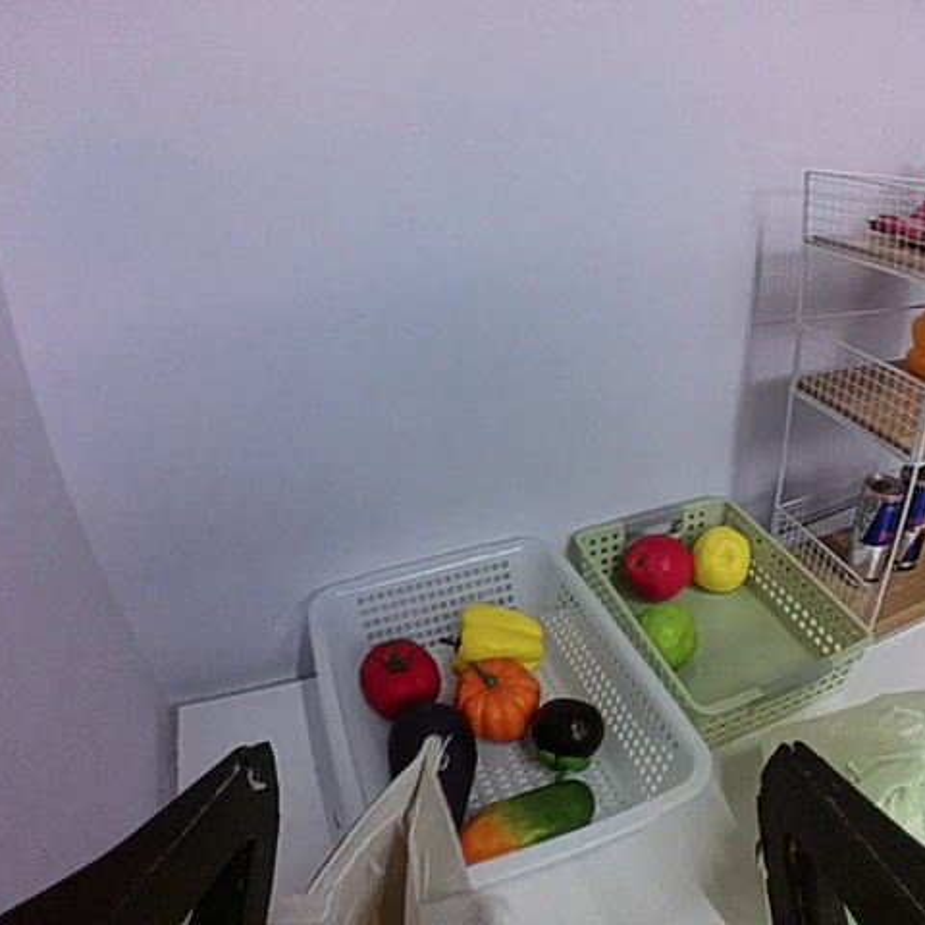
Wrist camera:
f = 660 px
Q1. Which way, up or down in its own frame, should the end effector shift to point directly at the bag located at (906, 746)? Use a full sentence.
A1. For pointing at the bag located at (906, 746), the required vertical shift in the tool frame is down.

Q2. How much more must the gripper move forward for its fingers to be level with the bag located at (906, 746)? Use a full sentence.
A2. The gripper's remaining advance to be level with the bag located at (906, 746) is 16.4 cm.

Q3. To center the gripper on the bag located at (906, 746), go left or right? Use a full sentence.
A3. In the photo, the bag located at (906, 746) is found to the right of the gripper.

